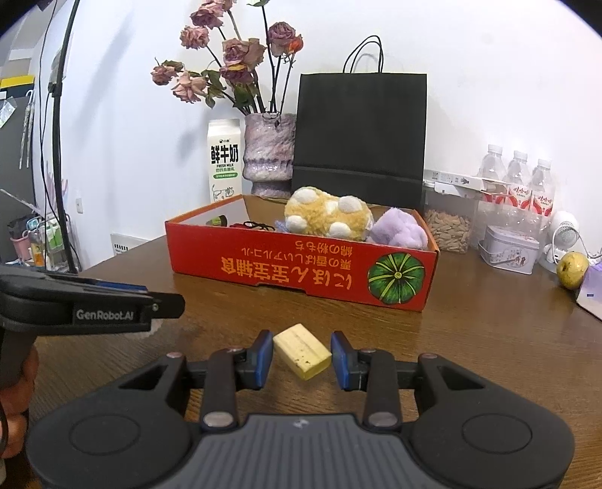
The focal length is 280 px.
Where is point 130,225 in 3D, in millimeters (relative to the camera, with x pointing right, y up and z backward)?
(-713, 192, -995)

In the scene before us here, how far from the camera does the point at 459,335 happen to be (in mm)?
244

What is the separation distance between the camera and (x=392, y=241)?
0.273 meters

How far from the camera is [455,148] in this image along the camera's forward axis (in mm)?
486

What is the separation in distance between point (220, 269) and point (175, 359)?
0.254m

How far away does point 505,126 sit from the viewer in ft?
1.354

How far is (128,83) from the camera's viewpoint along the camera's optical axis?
0.744 m

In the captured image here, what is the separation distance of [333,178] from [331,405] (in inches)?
16.89

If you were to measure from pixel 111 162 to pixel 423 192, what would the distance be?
1178 mm

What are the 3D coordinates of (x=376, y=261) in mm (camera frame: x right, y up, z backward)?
(73, 10, -272)

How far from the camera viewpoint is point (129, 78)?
73.5 centimetres

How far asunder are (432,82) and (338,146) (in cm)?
26.8

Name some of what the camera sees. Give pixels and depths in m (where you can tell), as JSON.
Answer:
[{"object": "seed jar", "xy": [450, 230], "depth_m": 0.462}, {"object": "tin", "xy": [508, 254], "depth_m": 0.395}, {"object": "red cardboard box", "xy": [301, 273], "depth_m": 0.301}, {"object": "pear", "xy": [572, 269]}, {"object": "yellow block", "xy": [302, 351], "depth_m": 0.140}]

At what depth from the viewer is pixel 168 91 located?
27.43 inches

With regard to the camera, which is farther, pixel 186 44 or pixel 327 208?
pixel 186 44

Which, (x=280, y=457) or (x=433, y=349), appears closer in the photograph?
(x=280, y=457)

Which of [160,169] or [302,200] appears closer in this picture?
[302,200]

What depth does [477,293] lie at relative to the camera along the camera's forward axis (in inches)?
12.78
